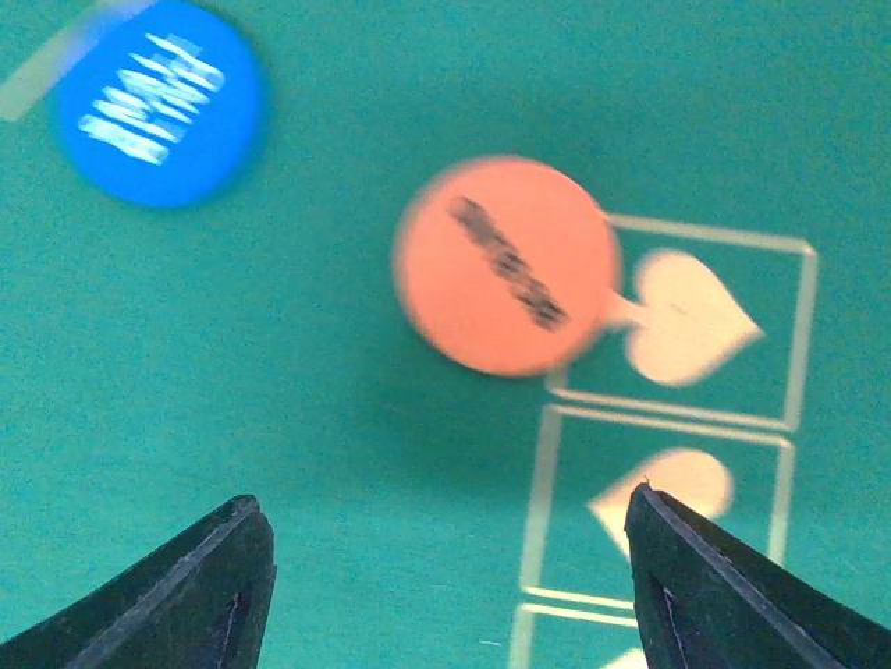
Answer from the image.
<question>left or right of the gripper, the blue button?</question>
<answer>left</answer>
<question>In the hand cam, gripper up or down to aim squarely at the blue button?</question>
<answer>up</answer>
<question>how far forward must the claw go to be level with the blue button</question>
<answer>69 mm</answer>
